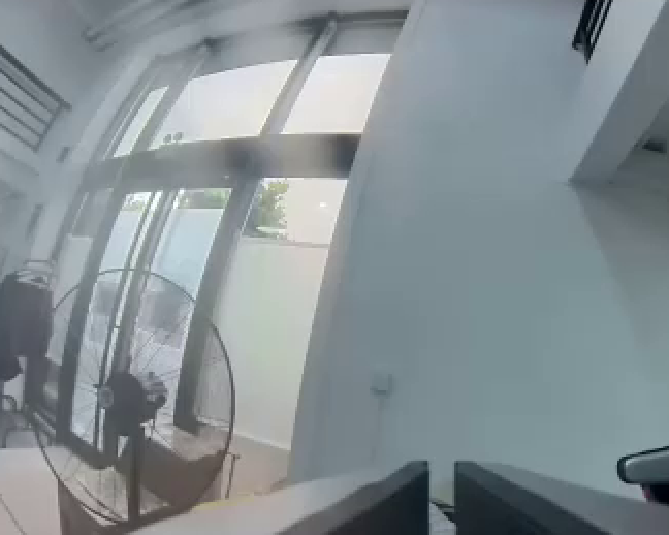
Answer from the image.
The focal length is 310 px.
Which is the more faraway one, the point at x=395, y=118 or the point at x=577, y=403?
point at x=395, y=118

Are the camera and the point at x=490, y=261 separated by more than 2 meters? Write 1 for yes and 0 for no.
0

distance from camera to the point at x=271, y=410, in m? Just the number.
1.81

